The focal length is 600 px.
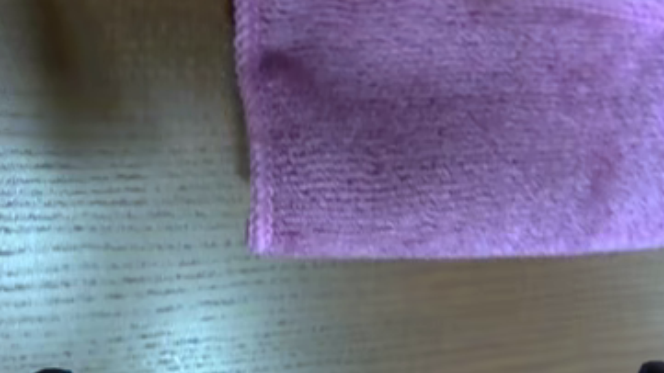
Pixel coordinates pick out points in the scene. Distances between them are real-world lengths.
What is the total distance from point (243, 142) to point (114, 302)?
0.176 ft

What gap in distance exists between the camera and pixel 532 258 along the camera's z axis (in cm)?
18.9

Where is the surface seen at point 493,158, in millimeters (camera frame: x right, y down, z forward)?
(45, -8, 165)

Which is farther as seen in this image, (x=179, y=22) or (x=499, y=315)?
(x=499, y=315)

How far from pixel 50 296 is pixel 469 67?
0.401 feet

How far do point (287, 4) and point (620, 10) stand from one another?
9.1cm

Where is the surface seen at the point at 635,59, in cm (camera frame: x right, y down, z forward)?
(8.6, -3.6, 16.8)

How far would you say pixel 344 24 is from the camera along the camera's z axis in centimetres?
14.5

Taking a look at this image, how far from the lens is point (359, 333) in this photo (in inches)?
7.12

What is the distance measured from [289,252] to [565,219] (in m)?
0.083

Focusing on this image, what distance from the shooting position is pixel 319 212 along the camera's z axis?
6.13 inches

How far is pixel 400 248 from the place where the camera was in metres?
0.166

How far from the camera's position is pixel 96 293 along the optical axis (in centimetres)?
15.3

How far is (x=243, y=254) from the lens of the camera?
6.32 inches

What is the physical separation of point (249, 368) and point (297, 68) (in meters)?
0.088

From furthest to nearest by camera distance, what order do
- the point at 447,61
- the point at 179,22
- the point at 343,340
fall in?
the point at 343,340 > the point at 447,61 > the point at 179,22

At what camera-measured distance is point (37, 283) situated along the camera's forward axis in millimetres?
148

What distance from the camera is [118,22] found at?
131 mm

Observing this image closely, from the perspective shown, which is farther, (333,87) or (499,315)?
(499,315)

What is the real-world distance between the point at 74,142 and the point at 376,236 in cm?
7.9

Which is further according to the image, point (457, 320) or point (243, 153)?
point (457, 320)

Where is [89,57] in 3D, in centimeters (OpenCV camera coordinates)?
(-5.4, -2.8, 13.2)

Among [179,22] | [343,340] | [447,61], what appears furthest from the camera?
[343,340]
